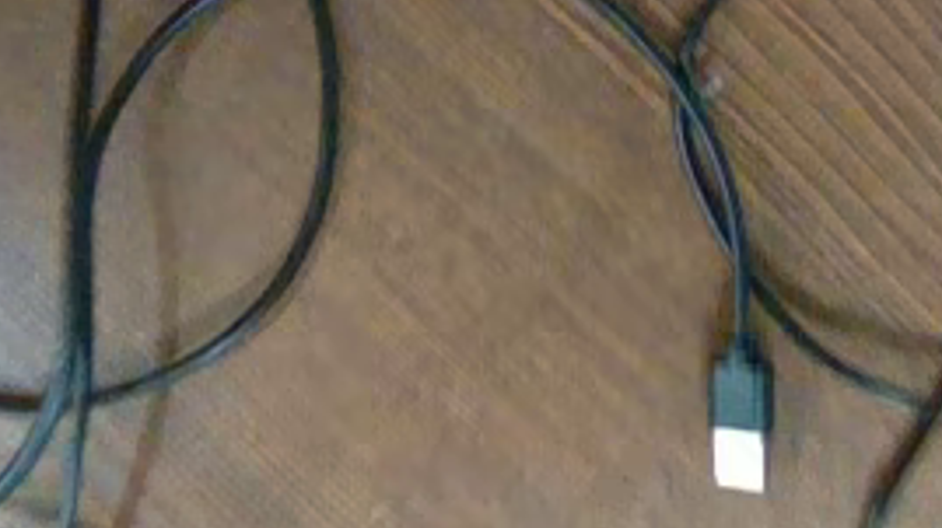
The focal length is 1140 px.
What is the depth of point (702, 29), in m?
0.244
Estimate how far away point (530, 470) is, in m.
0.269
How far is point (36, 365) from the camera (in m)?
0.268
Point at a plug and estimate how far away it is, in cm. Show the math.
Position in the image: (740, 372)
Edges: (742, 340), (742, 491)
Apparent size = 491 − 340 = 151 px
Actual size ≈ 3.6 cm
Distance from the camera = focal length × actual size ÷ apparent size = 1140 × 3.6 ÷ 151 = 27.2 cm
